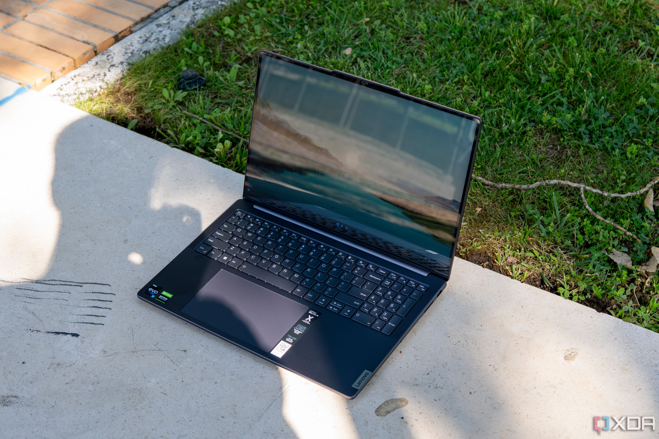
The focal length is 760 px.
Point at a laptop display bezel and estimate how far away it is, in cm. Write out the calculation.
Position in the image: (393, 93)
Edge pixels: (258, 62), (464, 204)
Size in pixels = sqrt((464 - 258)**2 + (204 - 62)**2) = 250 px
Physical size ~ 34.7 cm
Depth = focal length * physical size / size in pixels = 760 * 34.7 / 250 = 105.5 cm
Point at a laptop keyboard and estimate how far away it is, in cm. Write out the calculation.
Position in the image: (313, 271)
Edge pixels: (213, 233), (410, 308)
Size in pixels = sqrt((410 - 213)**2 + (308 - 233)**2) = 211 px
Physical size ~ 31.2 cm
Depth = focal length * physical size / size in pixels = 760 * 31.2 / 211 = 112.4 cm
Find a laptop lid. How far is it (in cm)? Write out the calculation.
Position in the image: (360, 161)
Edge pixels: (255, 104), (460, 214)
Size in pixels = sqrt((460 - 255)**2 + (214 - 104)**2) = 233 px
Physical size ~ 33.7 cm
Depth = focal length * physical size / size in pixels = 760 * 33.7 / 233 = 109.9 cm
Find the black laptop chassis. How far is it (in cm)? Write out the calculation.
Position in the image: (324, 339)
Edge pixels: (161, 270), (395, 347)
Size in pixels = sqrt((395 - 161)**2 + (347 - 270)**2) = 246 px
Physical size ~ 34.1 cm
Depth = focal length * physical size / size in pixels = 760 * 34.1 / 246 = 105.3 cm
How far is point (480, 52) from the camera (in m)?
1.65
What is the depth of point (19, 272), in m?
1.18
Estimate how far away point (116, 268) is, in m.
1.18
